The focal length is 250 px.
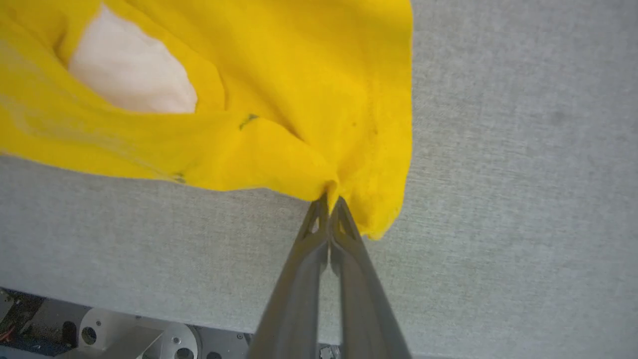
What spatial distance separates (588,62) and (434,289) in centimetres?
13.0

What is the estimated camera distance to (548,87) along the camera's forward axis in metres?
0.11

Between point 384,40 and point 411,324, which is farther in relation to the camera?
point 411,324

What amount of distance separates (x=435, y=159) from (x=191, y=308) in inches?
5.50

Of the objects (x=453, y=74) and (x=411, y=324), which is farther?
(x=411, y=324)

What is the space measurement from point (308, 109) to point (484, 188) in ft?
0.29

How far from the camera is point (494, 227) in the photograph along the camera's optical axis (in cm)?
11.6

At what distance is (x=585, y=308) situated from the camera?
0.12 metres

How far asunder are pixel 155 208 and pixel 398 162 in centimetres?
11.5

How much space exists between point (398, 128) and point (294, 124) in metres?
0.04

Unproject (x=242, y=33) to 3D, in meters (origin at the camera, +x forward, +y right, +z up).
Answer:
(0.095, -0.030, 0.057)

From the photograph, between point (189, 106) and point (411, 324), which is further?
point (411, 324)

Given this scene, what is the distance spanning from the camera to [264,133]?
0.10 metres

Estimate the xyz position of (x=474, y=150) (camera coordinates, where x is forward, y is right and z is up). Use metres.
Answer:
(0.108, 0.068, 0.012)

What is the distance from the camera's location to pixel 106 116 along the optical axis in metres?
0.10

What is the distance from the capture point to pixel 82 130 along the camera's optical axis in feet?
0.32

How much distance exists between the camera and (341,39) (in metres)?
0.10

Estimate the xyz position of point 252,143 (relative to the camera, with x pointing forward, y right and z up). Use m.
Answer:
(0.105, -0.029, 0.015)

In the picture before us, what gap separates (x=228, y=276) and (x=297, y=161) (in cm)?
6.9

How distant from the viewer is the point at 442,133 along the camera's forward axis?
0.352 ft

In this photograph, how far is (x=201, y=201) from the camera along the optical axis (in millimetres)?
115
